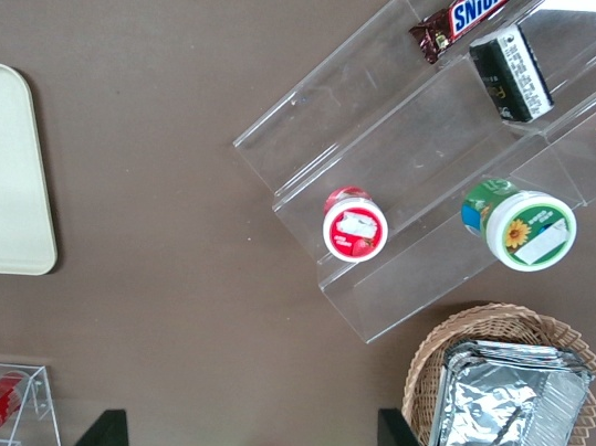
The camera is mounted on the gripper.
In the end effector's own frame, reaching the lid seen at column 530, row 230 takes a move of 7.1 in right, 2.3 in up and 5.8 in forward.
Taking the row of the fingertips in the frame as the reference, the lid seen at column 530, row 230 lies above it.
